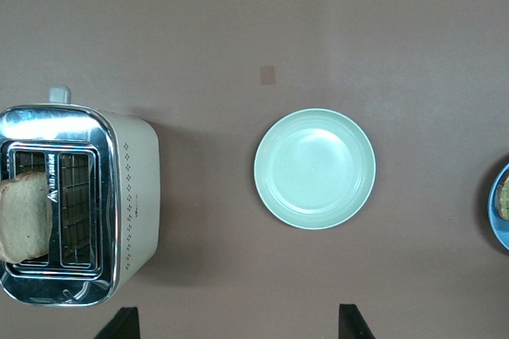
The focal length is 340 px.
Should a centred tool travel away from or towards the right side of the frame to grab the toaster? away from
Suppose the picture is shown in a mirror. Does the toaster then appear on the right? yes
